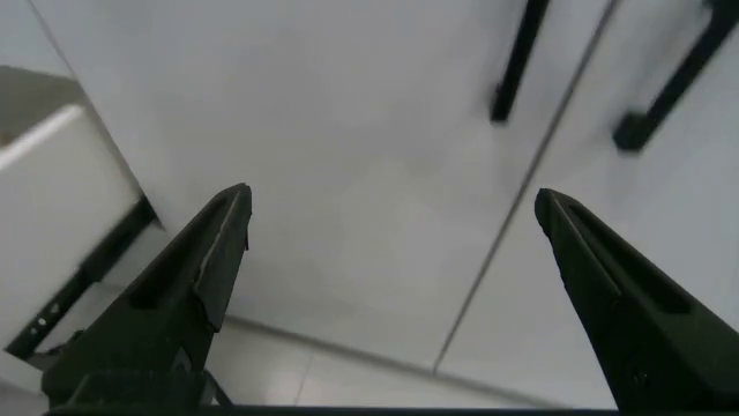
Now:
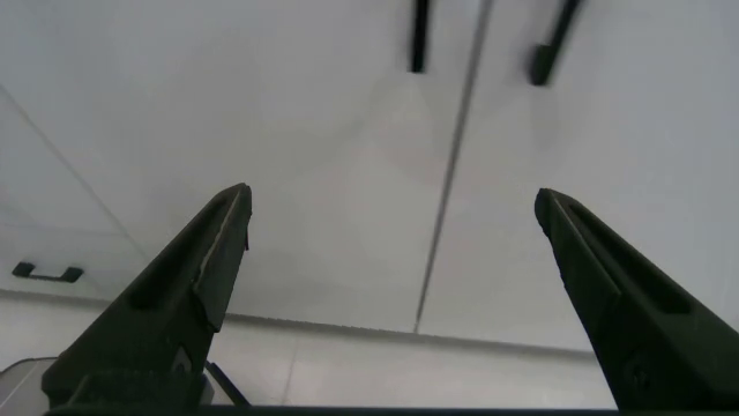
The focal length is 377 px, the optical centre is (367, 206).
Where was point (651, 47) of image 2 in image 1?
out of view
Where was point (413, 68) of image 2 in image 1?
[492, 116]
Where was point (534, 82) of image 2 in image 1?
[619, 146]
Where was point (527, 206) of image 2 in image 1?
hidden
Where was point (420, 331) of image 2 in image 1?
[440, 367]
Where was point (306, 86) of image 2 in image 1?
[379, 115]
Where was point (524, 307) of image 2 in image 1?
[552, 363]
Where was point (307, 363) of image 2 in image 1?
[317, 381]
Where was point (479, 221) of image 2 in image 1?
[525, 272]
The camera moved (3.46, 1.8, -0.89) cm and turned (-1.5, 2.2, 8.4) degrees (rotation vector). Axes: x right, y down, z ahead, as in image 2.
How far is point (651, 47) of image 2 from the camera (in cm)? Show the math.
Match in image 1: out of view, so can't triangulate
Depth by eye ≈ 24.7 cm
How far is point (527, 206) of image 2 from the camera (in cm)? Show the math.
Match in image 1: hidden, so can't triangulate
Depth by eye ≈ 36.8 cm
